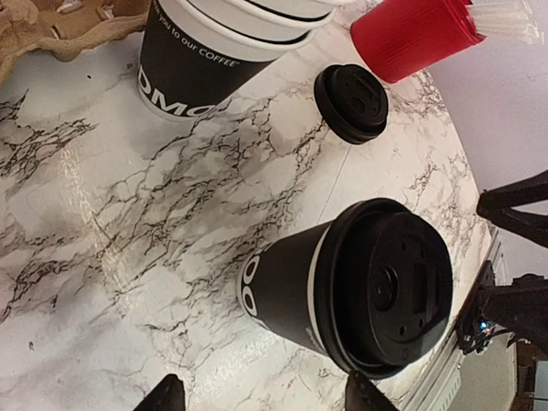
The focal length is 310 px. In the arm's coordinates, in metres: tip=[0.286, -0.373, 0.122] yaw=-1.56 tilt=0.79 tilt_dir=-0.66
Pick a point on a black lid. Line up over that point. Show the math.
Black lid: pixel (350, 97)
Going straight down, the gripper lands at: (171, 334)
Error right in the image ≈ 0.155 m
Error up in the image ≈ 0.205 m
Image right, in the arm's axes = (cos(yaw), sin(yaw)) = (cos(-1.56), sin(-1.56)) = (0.011, -1.000)
Image up, in the arm's axes = (-sin(yaw), cos(yaw)) = (1.000, 0.011)
Move = error right * image right + error up * image up = 0.155 * (0.011, -1.000) + 0.205 * (1.000, 0.011) = (0.207, -0.153) m
Goal = tip + move = (0.286, -0.373) + (0.207, -0.153) = (0.493, -0.526) m
Length of the move = sqrt(0.207^2 + (-0.153)^2) = 0.257 m
Already lined up (within 0.02 m)? 0.257 >= 0.02, so no
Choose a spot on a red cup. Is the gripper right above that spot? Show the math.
Red cup: pixel (404, 36)
Going straight down, the gripper lands at: (171, 334)
Error right in the image ≈ 0.227 m
Error up in the image ≈ 0.306 m
Image right, in the arm's axes = (cos(yaw), sin(yaw)) = (cos(-1.56), sin(-1.56)) = (0.011, -1.000)
Image up, in the arm's axes = (-sin(yaw), cos(yaw)) = (1.000, 0.011)
Move = error right * image right + error up * image up = 0.227 * (0.011, -1.000) + 0.306 * (1.000, 0.011) = (0.308, -0.224) m
Goal = tip + move = (0.286, -0.373) + (0.308, -0.224) = (0.594, -0.597) m
Length of the move = sqrt(0.308^2 + (-0.224)^2) = 0.381 m
Lined up (within 0.02 m)? 0.381 >= 0.02, so no
